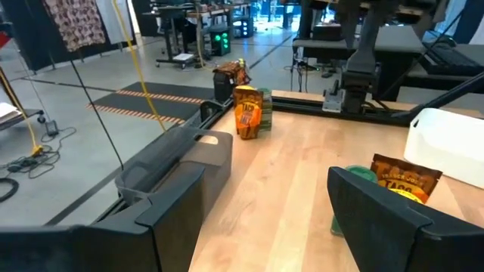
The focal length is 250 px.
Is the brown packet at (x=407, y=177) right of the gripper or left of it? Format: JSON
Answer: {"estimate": "right"}
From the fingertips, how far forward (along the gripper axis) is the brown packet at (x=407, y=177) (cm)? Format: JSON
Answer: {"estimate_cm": 19.8}
